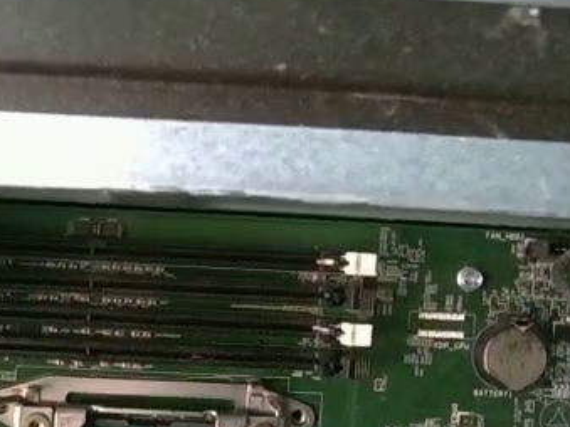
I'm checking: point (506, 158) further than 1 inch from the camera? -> yes
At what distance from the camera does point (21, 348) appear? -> around 7.7 inches
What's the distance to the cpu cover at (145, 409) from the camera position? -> around 7.8 inches
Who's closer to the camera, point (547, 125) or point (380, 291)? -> point (547, 125)
